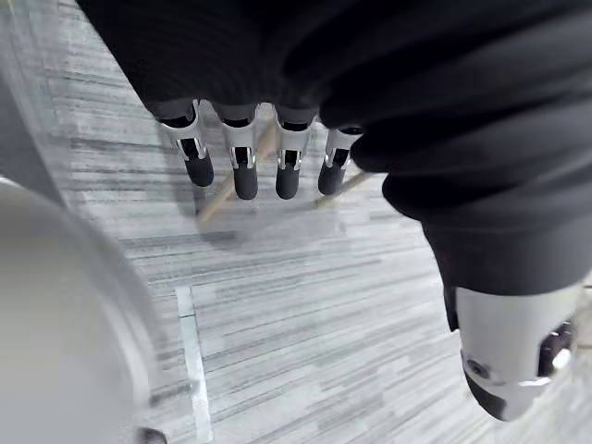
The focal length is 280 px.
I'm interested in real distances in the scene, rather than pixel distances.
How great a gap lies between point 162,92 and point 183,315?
54.9 centimetres

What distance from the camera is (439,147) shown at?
5.4 centimetres

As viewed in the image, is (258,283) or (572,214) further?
(258,283)

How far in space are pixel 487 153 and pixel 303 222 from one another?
690 mm

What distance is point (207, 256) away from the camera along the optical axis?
596 millimetres

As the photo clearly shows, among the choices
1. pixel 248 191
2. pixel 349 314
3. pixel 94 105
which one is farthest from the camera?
pixel 349 314

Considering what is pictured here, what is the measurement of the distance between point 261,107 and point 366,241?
0.478 metres

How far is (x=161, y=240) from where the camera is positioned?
21.98 inches

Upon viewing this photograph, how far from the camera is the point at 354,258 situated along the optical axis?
0.801m

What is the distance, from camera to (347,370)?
71.5 cm

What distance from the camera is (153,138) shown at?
0.591m

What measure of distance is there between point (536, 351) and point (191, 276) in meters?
0.575

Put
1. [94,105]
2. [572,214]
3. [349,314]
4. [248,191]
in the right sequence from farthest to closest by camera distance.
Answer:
[349,314]
[94,105]
[248,191]
[572,214]

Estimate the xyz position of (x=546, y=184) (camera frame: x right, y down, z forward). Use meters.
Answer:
(0.045, -0.009, 0.052)

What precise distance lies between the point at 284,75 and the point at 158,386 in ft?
1.979

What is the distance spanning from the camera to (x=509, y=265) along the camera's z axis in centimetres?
6.7

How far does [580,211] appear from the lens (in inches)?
2.12

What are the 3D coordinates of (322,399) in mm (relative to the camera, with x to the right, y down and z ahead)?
(43, 399, 665)

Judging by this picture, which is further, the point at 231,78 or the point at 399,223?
the point at 399,223

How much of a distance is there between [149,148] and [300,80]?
0.626 metres

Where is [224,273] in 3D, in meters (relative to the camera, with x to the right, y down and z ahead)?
(-0.173, 0.092, 0.607)

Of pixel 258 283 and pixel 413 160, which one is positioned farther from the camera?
pixel 258 283

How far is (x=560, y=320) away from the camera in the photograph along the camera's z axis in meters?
0.076
